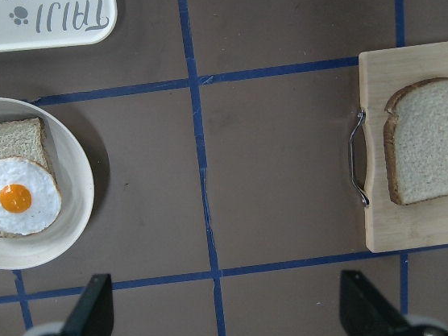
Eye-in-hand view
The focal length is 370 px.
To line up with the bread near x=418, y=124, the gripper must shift right.
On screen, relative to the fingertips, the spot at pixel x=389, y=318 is lower.
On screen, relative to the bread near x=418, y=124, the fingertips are lower.
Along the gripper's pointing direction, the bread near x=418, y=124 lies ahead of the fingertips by 259 millimeters.
